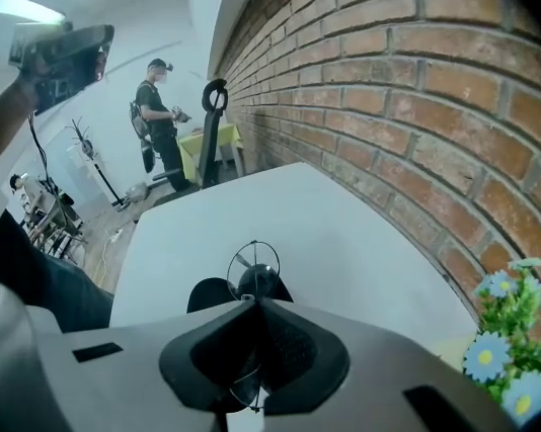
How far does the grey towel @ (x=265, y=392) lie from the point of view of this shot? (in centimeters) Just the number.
not found
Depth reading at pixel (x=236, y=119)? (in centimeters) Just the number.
144
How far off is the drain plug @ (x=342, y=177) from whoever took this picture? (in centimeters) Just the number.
not found
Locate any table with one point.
(x=338, y=221)
